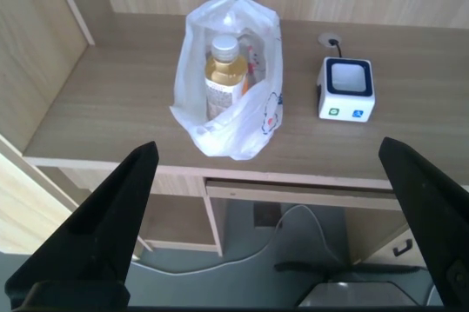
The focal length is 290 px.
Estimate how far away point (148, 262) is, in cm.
110.8
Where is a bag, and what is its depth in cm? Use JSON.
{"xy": [232, 136], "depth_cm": 42.1}
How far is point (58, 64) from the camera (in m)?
0.60
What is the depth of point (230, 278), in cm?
107.0
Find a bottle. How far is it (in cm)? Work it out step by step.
Pixel: (226, 69)
Opposite edges: (205, 77), (246, 77)
Size in pixels = 246 - 205 = 41 px
Real size ≈ 6.2 cm
Distance from the camera = focal length * real size / size in pixels = 290 * 6.2 / 41 = 43.9 cm
